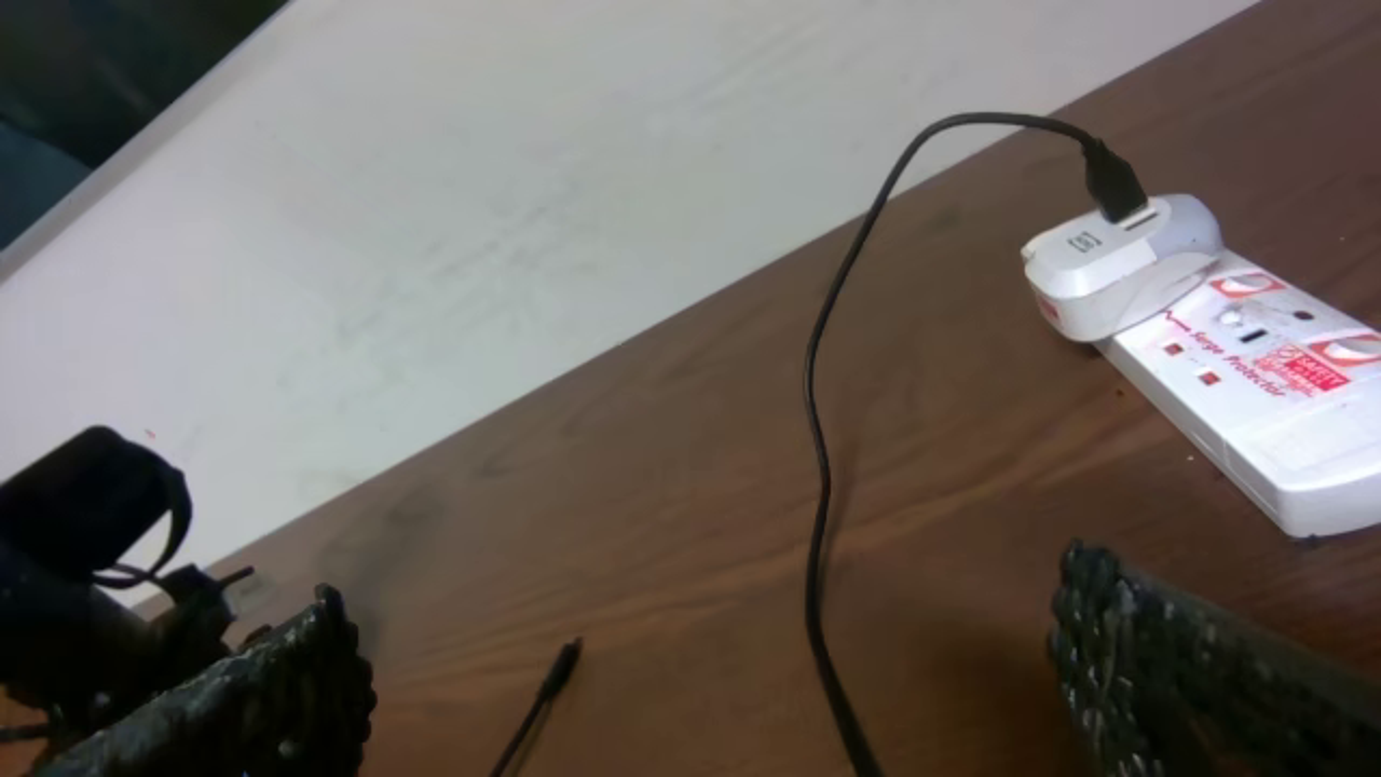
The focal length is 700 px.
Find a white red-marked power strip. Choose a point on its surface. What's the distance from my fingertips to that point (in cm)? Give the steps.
Where the fingertips would meet: pixel (682, 642), depth ≈ 9.5 cm
White red-marked power strip: pixel (1248, 359), depth ≈ 24.5 cm
Ahead = object depth - fingertip depth = 24.5 - 9.5 = 15.0 cm
Right of the fingertips ≈ 20.0 cm
Down from the fingertips ≈ -4.4 cm
Distance = √(ahead² + right² + down²) = √(15.0² + 20.0² + (-4.4)²) = 25.4 cm
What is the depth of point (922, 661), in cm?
25.6
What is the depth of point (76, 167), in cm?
60.8
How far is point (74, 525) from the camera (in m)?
0.38
